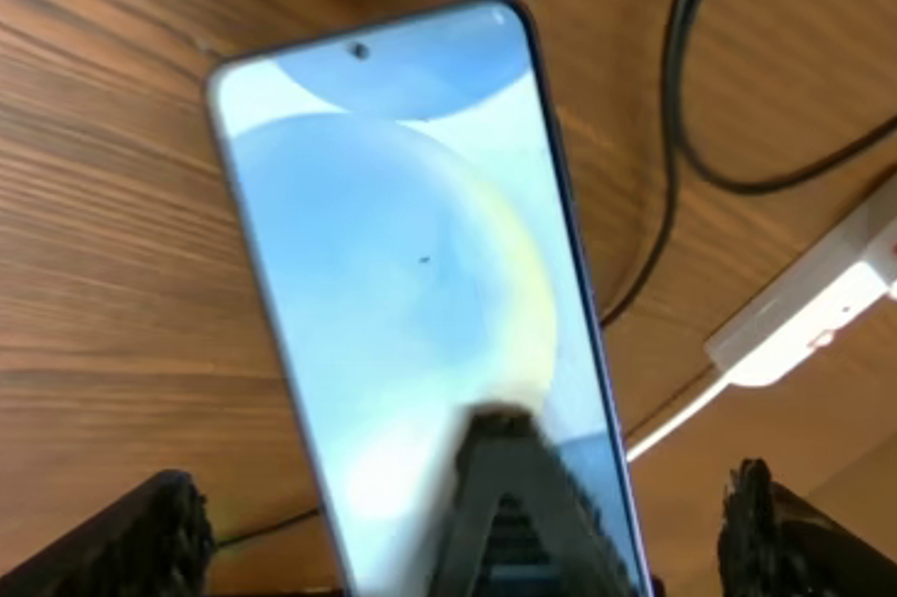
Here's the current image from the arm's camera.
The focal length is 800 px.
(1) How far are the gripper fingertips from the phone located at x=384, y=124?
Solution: approximately 9.9 centimetres
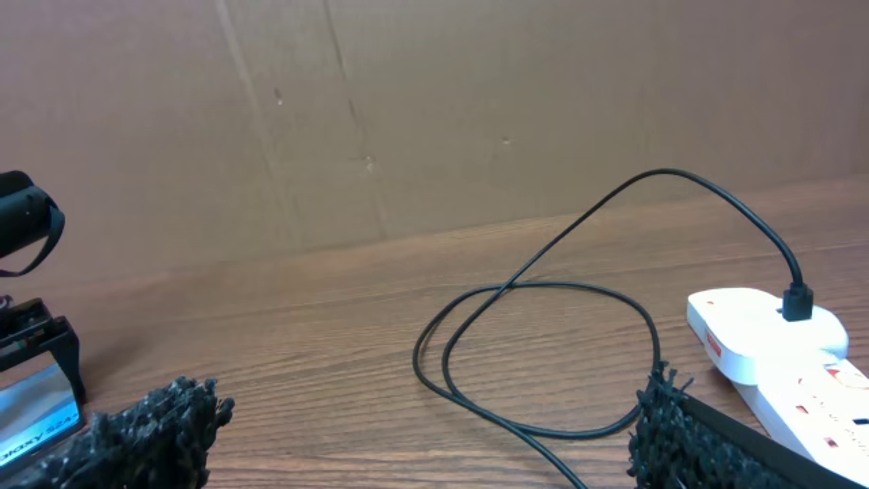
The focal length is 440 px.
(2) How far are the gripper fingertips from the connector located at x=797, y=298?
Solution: approximately 28.1 centimetres
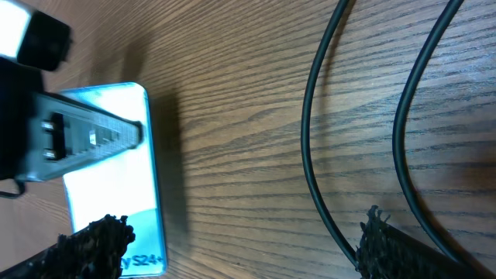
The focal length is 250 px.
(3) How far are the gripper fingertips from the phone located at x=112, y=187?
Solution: approximately 15.0 centimetres
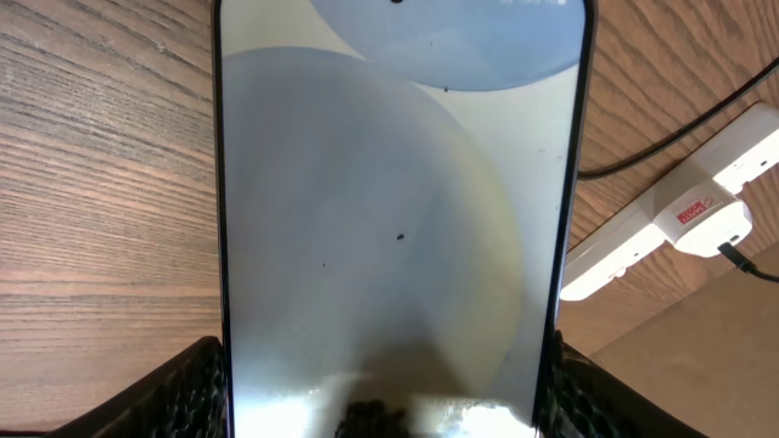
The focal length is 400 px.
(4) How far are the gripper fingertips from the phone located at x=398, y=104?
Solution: approximately 5.9 centimetres
